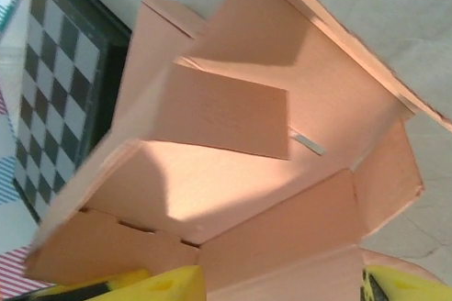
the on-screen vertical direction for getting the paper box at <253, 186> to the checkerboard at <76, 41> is up
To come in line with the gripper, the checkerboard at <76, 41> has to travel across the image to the right.
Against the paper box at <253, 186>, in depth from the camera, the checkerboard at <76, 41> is farther.
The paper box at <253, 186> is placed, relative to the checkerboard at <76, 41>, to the right in this shot.
